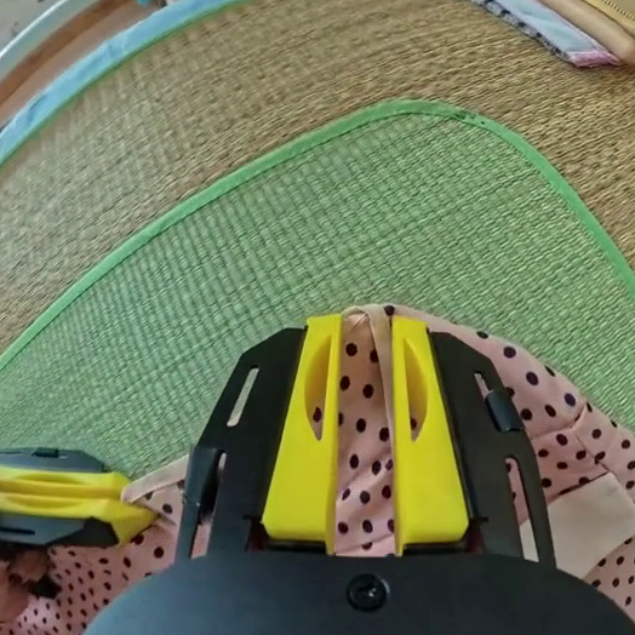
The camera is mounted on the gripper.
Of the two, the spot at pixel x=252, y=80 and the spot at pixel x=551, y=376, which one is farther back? The spot at pixel x=252, y=80
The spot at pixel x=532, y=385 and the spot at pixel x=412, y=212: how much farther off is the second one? 60 millimetres
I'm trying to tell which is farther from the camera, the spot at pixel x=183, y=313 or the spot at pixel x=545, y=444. The spot at pixel x=183, y=313
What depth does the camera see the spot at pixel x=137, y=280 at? 260 millimetres
